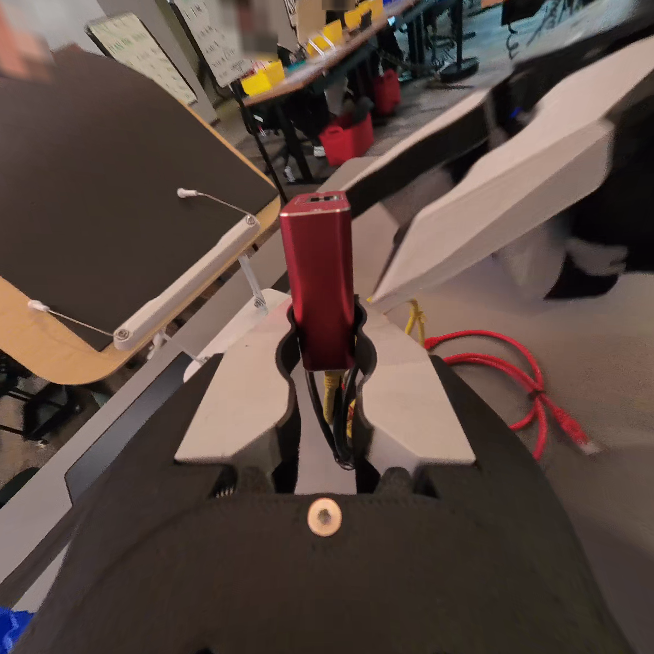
If you measured from the camera, would pixel x=627, y=541 or pixel x=134, y=400 be closer?
Pretty sure it's pixel x=627, y=541.
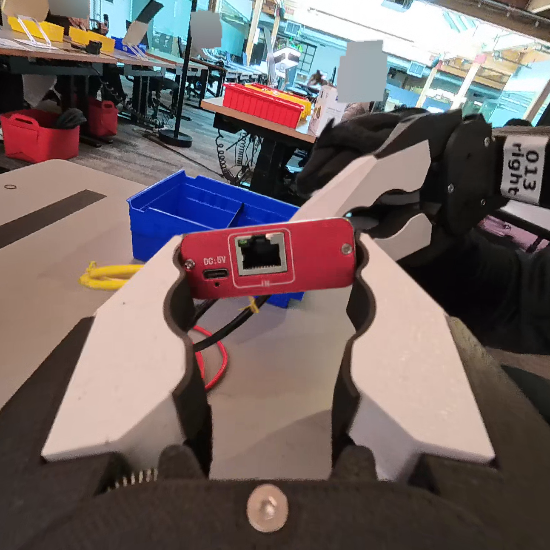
If you measured from the camera, would pixel x=123, y=268 or pixel x=15, y=215 be closer?
Pretty sure it's pixel x=123, y=268.
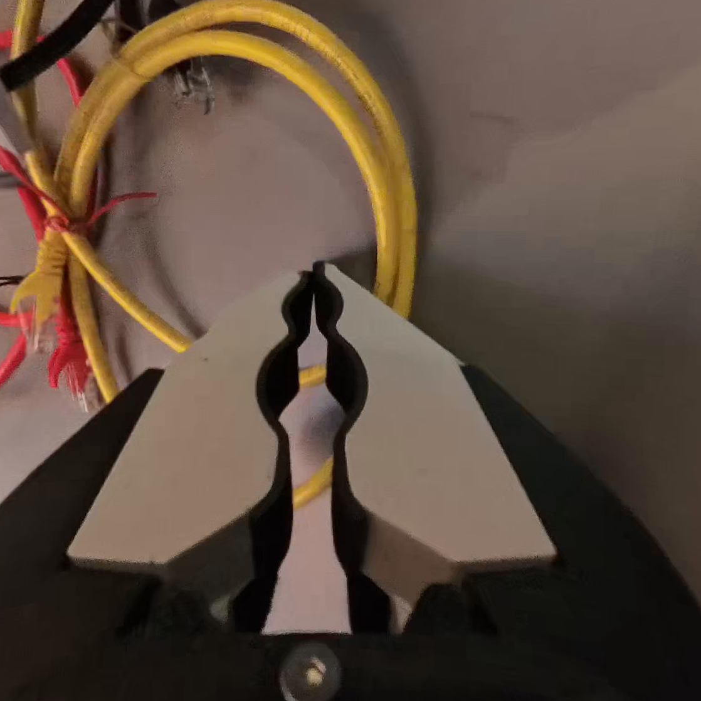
If you measured from the camera, would pixel x=158, y=0 or pixel x=619, y=441 be closer?
Pretty sure it's pixel x=619, y=441.
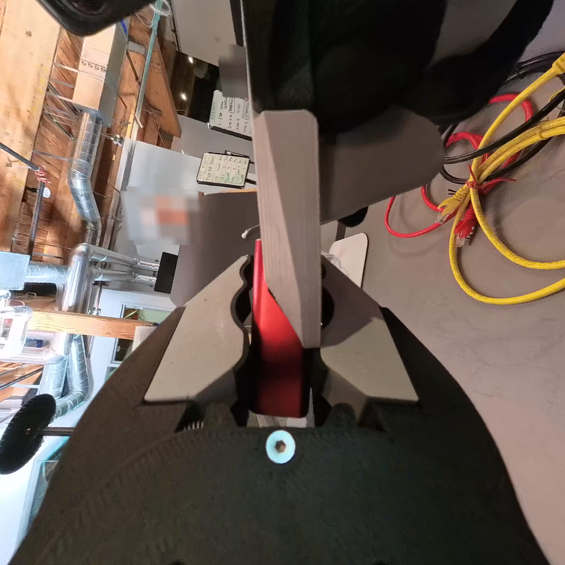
If you measured from the camera, would pixel x=234, y=159 or pixel x=414, y=406 be closer?
Pretty sure it's pixel x=414, y=406.
